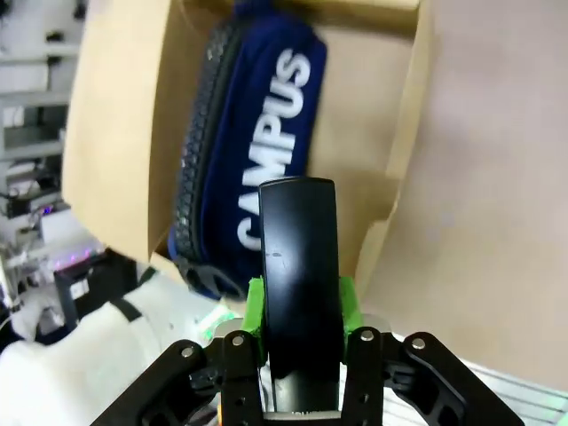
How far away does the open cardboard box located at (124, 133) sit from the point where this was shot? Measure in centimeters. 25.6 cm
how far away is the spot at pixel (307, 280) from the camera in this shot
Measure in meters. 0.115 m
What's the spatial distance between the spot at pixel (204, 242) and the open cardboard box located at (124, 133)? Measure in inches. 5.2 in
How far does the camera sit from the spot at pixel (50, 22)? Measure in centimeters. 153.4 cm
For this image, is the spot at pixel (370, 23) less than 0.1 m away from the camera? no
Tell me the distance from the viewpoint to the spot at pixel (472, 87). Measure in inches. 7.8 in
